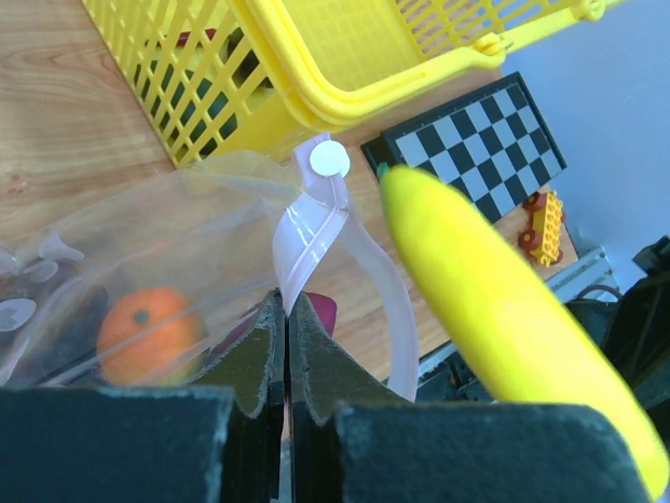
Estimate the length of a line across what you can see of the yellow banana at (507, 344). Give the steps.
Real size ≈ 3.5 cm
Edges: (474, 372), (558, 302)
Apparent size = √((558 − 474)² + (372 − 302)²) = 109 px
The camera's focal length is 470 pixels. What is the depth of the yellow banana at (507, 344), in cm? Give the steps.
Depth = focal length × real size ÷ apparent size = 470 × 3.5 ÷ 109 = 15.1 cm
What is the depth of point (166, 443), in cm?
3.2
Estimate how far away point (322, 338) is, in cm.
10.4
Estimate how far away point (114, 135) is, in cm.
39.7
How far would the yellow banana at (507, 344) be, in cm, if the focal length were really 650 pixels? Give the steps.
Depth = focal length × real size ÷ apparent size = 650 × 3.5 ÷ 109 = 20.9 cm
